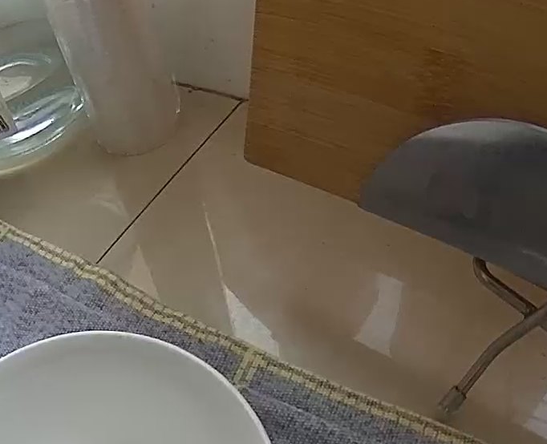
Seen from the camera, which is farther off, point [35, 357] or point [24, 86]?
point [24, 86]
Seen from the camera, which is farther off, point [293, 283] or point [439, 229]?
point [293, 283]
Seen from the camera, which is farther off, point [408, 248] or point [399, 49]?
point [408, 248]
What's the distance to point [82, 228] from the camera position?
0.275 m
Between point [439, 229] and point [82, 228], how far is it?
0.171 m
Distance from point [35, 357] to point [24, 86]?
0.186 m
